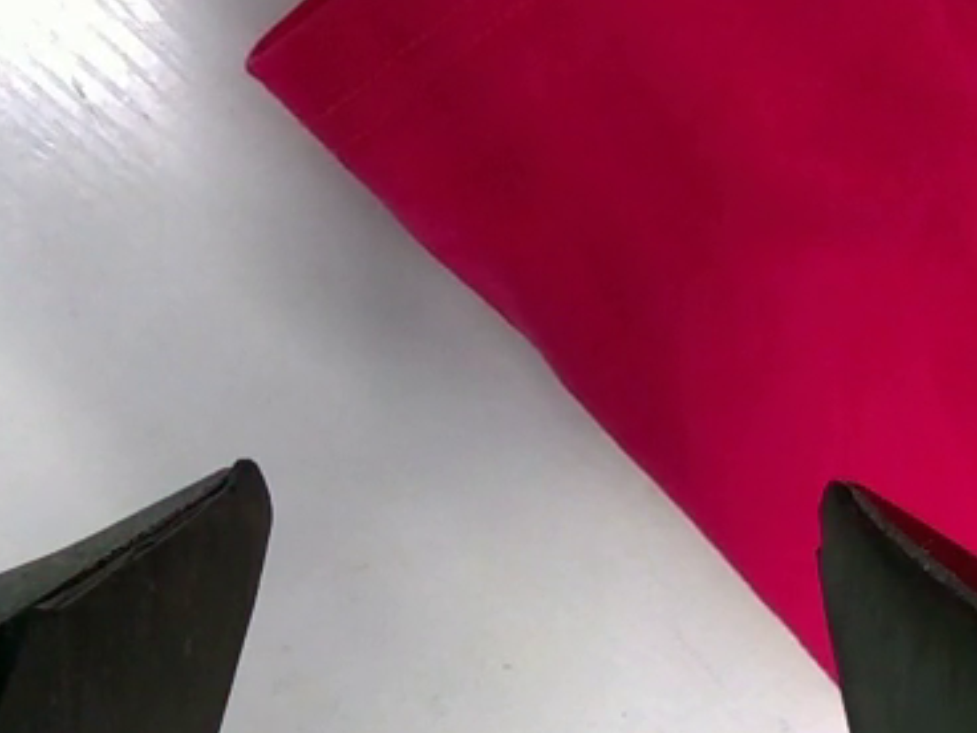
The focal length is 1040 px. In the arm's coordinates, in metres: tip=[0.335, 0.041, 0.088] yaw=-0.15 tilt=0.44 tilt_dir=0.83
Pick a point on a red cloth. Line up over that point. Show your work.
Red cloth: pixel (922, 115)
Where the gripper would land: (462, 286)
Error right in the picture ≈ 0.097 m
Error up in the picture ≈ 0.030 m
Picture right, in the arm's axes = (cos(yaw), sin(yaw)) = (cos(-0.15), sin(-0.15)) = (0.989, -0.149)
Picture up, in the arm's axes = (-sin(yaw), cos(yaw)) = (0.149, 0.989)
Move = error right * picture right + error up * picture up = 0.097 * (0.989, -0.149) + 0.030 * (0.149, 0.989) = (0.100, 0.015) m
New position = tip + move = (0.335, 0.041) + (0.100, 0.015) = (0.435, 0.056) m
Distance to move = sqrt(0.100^2 + 0.015^2) = 0.101 m
Lined up to begin with (within 0.02 m)? 0.101 >= 0.02, so no
